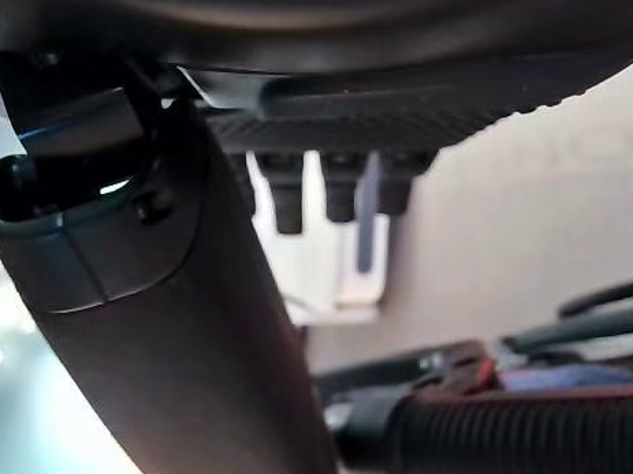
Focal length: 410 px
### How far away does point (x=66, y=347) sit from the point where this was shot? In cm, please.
5.8 centimeters

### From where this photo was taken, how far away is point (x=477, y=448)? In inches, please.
4.1 inches

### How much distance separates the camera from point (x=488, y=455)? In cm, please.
10.1 centimeters

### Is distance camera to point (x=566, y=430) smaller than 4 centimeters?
no

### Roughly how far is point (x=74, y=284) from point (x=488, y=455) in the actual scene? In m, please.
0.101 meters

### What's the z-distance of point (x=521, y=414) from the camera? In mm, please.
104 millimeters

